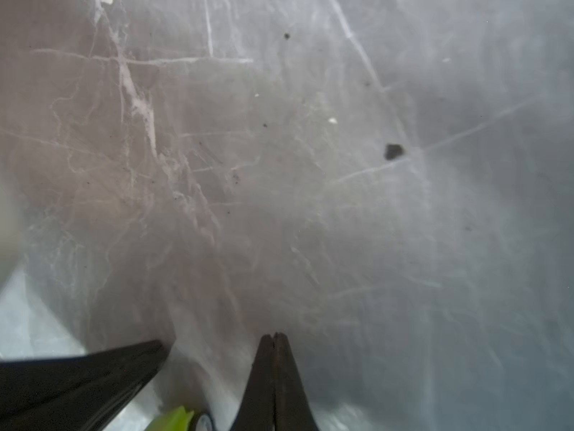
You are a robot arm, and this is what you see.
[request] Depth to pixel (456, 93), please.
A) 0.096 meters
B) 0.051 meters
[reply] A)
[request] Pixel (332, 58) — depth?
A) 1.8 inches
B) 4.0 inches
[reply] B)
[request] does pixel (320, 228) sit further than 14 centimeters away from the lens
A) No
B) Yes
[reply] A)
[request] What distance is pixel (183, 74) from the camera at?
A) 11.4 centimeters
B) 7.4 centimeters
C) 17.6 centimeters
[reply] A)
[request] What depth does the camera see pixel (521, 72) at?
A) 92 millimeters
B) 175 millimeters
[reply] A)
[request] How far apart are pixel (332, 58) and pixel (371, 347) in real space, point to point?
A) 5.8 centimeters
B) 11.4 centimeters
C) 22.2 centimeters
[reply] B)
